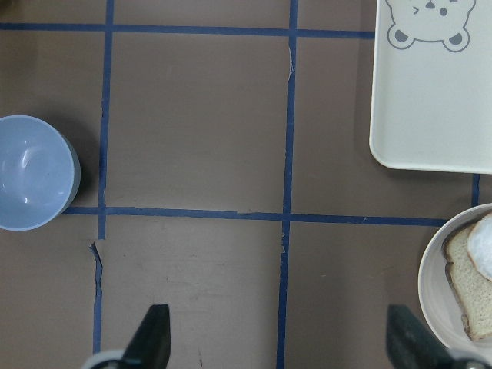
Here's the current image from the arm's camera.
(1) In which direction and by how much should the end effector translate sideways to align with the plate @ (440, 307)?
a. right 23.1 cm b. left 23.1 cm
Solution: a. right 23.1 cm
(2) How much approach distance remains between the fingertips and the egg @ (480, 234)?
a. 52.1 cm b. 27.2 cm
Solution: b. 27.2 cm
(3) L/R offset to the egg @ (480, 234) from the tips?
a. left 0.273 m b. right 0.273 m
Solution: b. right 0.273 m
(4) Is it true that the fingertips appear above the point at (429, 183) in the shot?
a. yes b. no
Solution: b. no
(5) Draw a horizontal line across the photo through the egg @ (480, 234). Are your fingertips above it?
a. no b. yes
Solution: a. no
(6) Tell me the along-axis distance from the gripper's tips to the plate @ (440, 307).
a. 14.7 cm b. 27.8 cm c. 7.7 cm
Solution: b. 27.8 cm
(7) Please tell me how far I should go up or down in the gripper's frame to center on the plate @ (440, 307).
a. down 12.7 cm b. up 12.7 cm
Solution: a. down 12.7 cm
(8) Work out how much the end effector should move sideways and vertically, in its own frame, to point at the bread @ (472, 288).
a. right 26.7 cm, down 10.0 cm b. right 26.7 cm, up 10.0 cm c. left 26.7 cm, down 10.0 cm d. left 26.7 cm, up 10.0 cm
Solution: a. right 26.7 cm, down 10.0 cm
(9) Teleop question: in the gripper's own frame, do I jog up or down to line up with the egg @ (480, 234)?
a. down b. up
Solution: a. down
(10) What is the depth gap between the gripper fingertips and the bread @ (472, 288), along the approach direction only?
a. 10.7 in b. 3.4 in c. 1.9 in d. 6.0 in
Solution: a. 10.7 in
